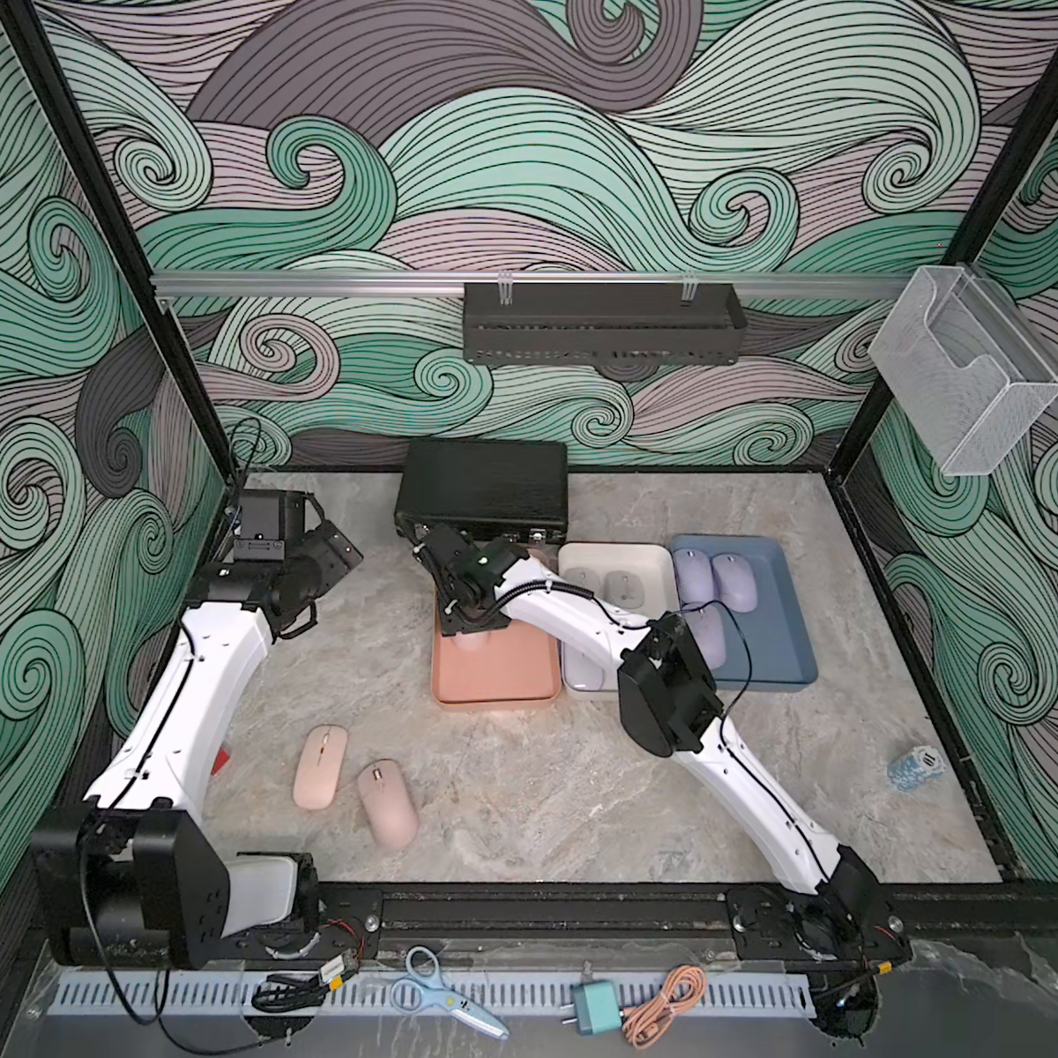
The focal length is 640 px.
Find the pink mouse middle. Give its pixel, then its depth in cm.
(389, 806), 81.9 cm
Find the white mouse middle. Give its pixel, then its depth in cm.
(588, 578), 105.5 cm
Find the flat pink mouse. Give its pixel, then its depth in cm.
(318, 776), 85.1 cm
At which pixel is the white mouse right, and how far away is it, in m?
(622, 589), 1.032 m
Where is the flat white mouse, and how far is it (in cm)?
(582, 672), 95.0 cm
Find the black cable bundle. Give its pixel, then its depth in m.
(278, 993), 0.732 m
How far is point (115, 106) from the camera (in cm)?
80.0
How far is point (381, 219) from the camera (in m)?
0.922
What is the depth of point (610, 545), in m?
1.135
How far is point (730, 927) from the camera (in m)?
0.745
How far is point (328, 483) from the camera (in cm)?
122.1
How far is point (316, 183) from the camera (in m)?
0.889
